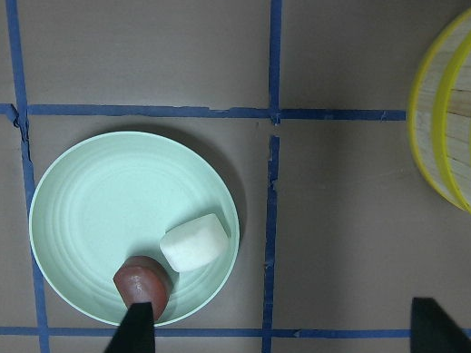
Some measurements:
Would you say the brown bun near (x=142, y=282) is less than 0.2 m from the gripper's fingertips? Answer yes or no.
No.
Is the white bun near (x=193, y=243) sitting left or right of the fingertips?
Left.
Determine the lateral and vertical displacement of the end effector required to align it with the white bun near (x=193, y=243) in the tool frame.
0.063 m left / 0.044 m down.
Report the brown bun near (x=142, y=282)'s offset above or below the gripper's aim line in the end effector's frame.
0.083 m down.
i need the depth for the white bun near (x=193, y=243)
0.388 m.
